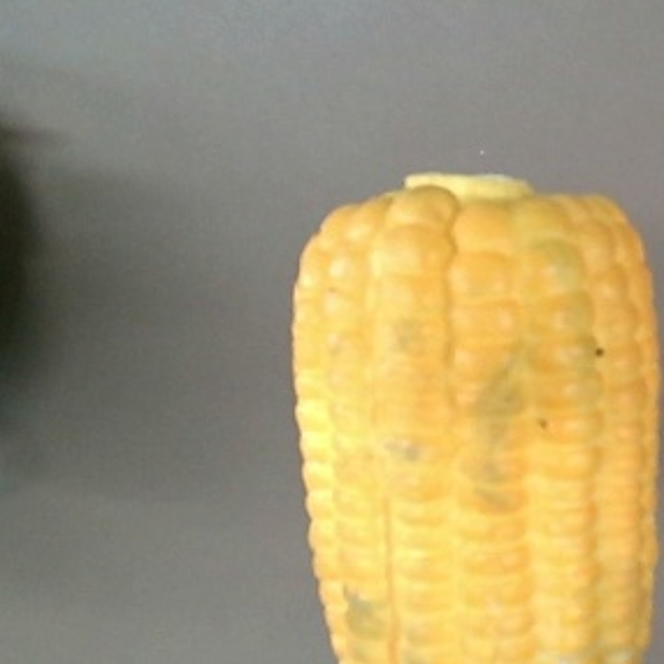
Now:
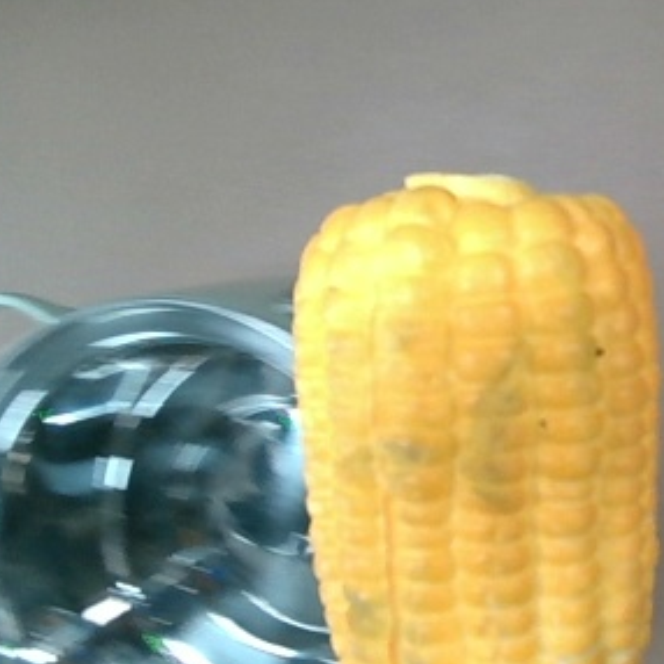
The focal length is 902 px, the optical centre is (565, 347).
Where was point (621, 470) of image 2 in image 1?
moved
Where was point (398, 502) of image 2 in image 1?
moved
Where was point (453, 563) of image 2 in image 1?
moved
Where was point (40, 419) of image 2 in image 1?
out of view
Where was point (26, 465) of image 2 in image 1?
out of view
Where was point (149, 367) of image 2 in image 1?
out of view
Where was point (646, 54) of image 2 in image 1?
out of view
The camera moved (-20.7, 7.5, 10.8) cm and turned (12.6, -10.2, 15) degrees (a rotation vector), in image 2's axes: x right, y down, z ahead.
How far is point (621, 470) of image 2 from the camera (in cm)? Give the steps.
Same point in image 1: it moved, so can't triangulate
Estimated depth ≈ 11.3 cm
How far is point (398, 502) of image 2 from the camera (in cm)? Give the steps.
Same point in image 1: it moved, so can't triangulate
Estimated depth ≈ 10.7 cm
